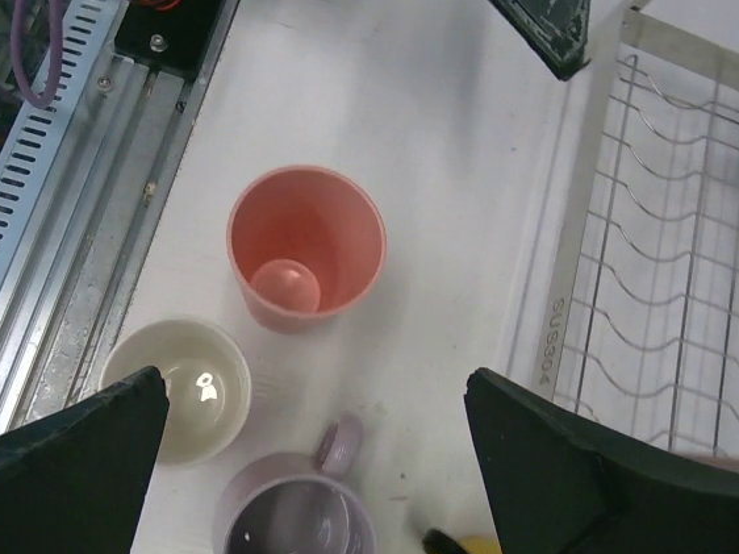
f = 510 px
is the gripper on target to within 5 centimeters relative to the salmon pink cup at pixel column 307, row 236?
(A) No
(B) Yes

(A)

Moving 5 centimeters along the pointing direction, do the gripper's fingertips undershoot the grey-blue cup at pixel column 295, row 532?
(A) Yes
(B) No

(B)

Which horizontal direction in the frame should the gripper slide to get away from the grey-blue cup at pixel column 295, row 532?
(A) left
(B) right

(B)

